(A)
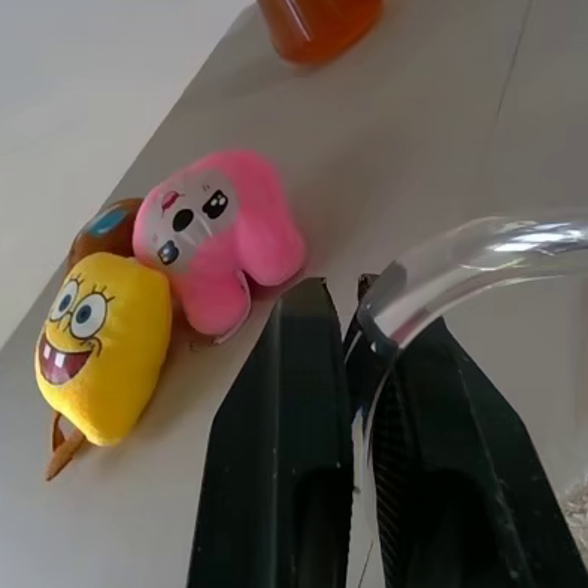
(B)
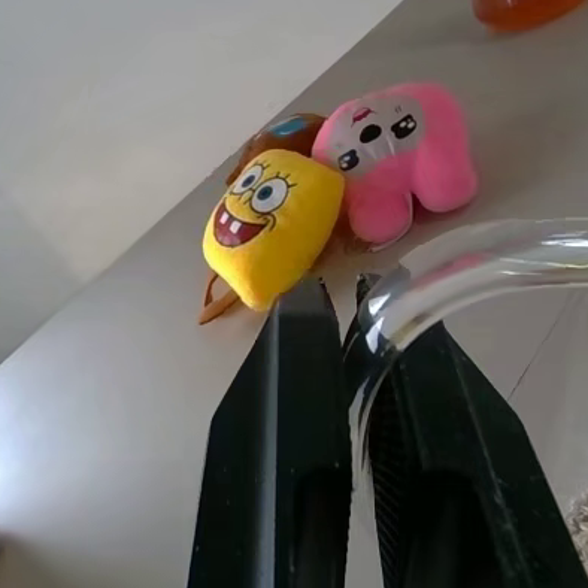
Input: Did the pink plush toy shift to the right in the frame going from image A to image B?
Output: yes
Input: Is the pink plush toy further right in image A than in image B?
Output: no
